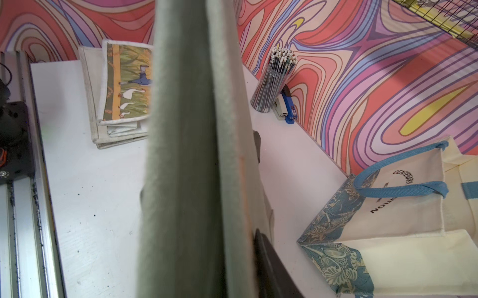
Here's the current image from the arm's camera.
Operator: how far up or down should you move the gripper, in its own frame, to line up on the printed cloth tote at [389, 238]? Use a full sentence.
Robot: The up/down offset of the printed cloth tote at [389, 238] from the tool axis, in gripper coordinates, is 13.0 centimetres down.
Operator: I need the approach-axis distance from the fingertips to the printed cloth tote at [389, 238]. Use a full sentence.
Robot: In the gripper's forward direction, the gap from the tips to the printed cloth tote at [389, 238] measures 10.2 centimetres.
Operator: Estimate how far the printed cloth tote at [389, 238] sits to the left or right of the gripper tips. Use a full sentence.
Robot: The side offset from the fingertips to the printed cloth tote at [389, 238] works out to 22.9 centimetres to the right.
